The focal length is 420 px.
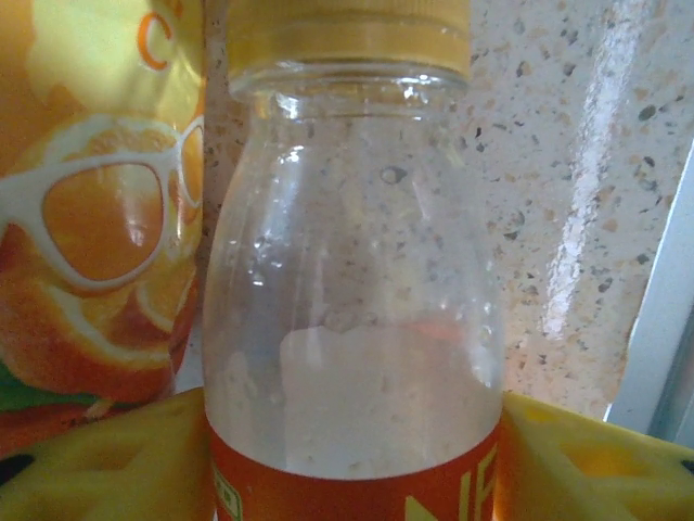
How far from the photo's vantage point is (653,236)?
9.6 centimetres

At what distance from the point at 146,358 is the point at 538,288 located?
0.292 feet

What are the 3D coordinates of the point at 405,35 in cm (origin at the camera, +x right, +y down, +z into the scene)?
(0.8, -3.1, 5.8)

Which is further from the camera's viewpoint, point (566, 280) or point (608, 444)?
point (566, 280)

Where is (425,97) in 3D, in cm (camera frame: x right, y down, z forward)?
(1.2, -2.5, 6.4)

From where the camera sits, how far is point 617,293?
0.102 metres

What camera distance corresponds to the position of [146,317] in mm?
75

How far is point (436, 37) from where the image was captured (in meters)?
0.061

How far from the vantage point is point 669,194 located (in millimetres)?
93

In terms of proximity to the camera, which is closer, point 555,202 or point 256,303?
point 256,303

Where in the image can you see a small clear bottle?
(352, 326)

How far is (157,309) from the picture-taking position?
0.076m

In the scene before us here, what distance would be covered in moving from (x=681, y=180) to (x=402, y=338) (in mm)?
78

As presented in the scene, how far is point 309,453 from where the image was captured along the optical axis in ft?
0.197

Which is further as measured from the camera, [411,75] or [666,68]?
[666,68]

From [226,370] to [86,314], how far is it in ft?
0.077

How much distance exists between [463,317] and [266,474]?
0.124 ft

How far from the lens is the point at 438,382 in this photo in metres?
0.062
